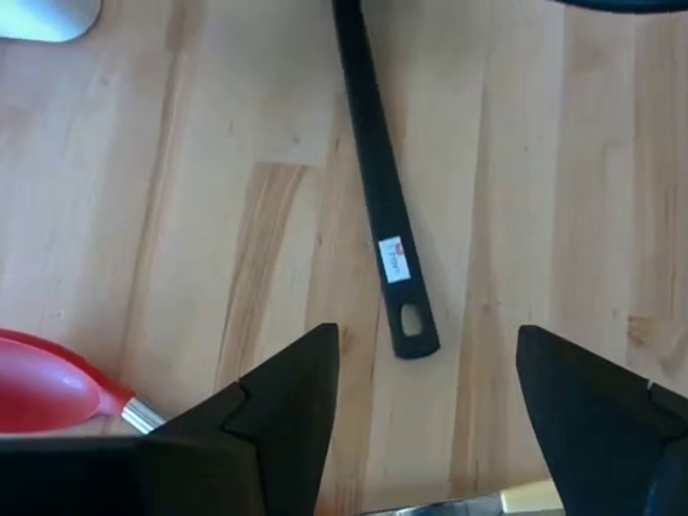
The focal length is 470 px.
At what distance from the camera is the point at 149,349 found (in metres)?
0.266

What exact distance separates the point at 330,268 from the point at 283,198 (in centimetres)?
5.0

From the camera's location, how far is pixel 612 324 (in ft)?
0.794

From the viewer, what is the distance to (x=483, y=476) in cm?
23.7

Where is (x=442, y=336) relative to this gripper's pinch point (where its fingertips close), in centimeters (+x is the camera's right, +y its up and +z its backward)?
(3.4, -2.3, -14.3)

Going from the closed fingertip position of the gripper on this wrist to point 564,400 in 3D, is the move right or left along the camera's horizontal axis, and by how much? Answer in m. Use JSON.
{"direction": "right", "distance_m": 0.019}

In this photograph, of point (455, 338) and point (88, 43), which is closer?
point (455, 338)

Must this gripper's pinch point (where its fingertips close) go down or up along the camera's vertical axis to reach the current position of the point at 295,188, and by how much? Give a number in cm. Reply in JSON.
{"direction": "up", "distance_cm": 6.0}

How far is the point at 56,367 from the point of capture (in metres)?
0.241

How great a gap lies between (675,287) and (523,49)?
6.51 inches

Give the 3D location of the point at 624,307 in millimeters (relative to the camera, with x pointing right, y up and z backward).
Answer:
(155, -27, -243)

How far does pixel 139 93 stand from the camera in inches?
11.52

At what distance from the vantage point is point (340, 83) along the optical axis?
11.07 inches

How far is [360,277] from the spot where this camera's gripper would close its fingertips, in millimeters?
154

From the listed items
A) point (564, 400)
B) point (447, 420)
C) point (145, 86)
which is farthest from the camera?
point (145, 86)

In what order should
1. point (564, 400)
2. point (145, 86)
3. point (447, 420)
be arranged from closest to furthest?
1. point (564, 400)
2. point (447, 420)
3. point (145, 86)

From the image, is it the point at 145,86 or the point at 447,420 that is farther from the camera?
the point at 145,86

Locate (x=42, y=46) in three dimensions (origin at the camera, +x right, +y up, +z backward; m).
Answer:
(-0.186, 0.131, -0.304)

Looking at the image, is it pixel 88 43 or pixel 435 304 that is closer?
pixel 435 304

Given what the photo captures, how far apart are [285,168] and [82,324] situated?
144mm

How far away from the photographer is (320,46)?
28.7 centimetres

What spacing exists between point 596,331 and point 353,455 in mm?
149

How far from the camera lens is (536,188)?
0.259 metres

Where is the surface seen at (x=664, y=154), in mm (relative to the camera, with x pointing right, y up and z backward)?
(187, 61, -254)

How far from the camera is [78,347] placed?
0.887ft

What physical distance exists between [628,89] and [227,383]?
28.9cm

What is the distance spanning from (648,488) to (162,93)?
0.306m
